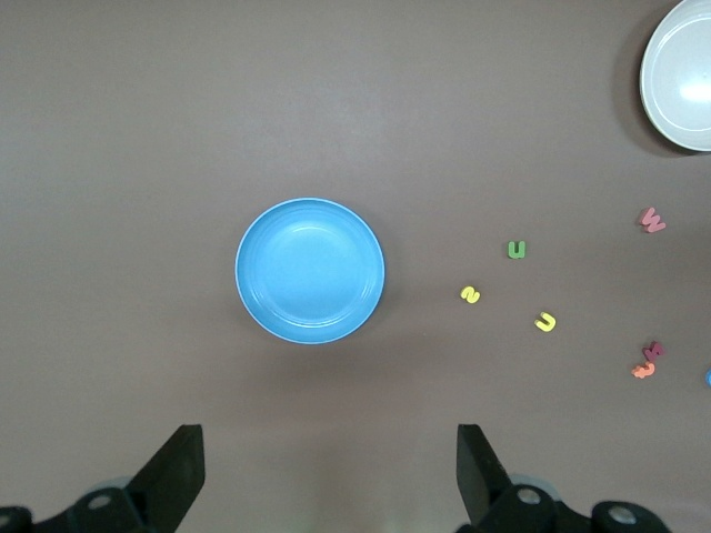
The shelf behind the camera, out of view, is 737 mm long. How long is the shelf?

The shelf is 737 mm long.

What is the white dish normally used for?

Serving food

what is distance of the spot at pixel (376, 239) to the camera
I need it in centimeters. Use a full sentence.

From the lens, the spot at pixel (376, 239) is about 56.5 cm away.

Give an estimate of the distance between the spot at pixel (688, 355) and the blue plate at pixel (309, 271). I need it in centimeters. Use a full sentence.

Going straight from the spot at pixel (688, 355) to the blue plate at pixel (309, 271) covers 57.4 cm.

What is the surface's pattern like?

Plain grey, no pattern

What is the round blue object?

Plate

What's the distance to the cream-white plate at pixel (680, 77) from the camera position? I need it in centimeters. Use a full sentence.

The depth of the cream-white plate at pixel (680, 77) is 55.8 cm.

